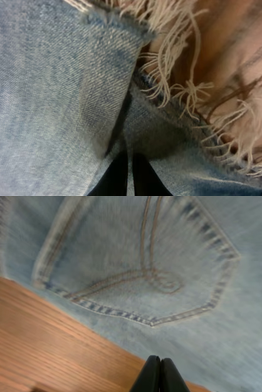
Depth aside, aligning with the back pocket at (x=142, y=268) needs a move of 17 mm to the left and 10 mm up.
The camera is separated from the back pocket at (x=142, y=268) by 188 mm.
